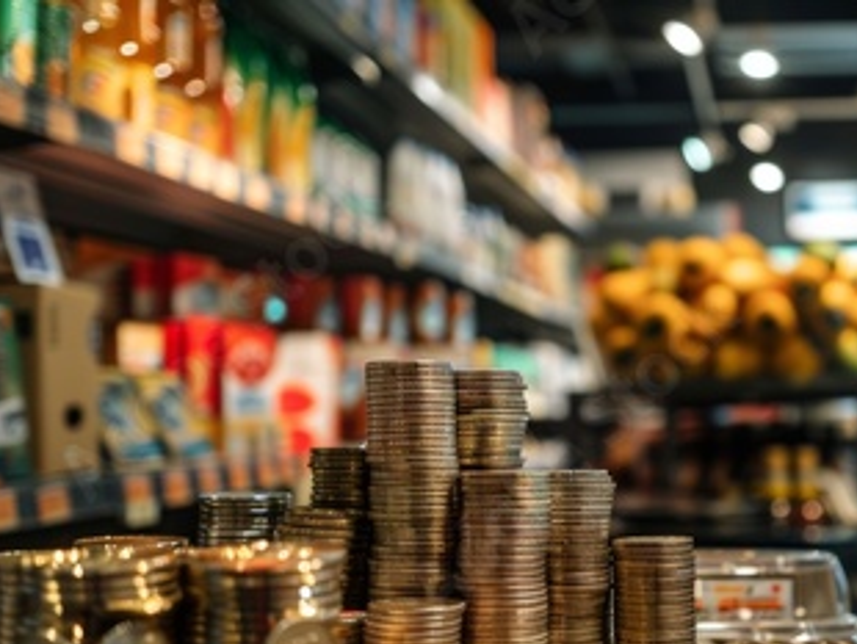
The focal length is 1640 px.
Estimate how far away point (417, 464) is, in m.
0.46
